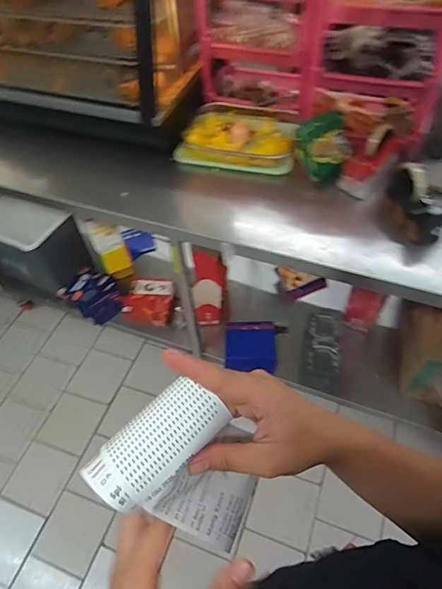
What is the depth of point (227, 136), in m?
1.068
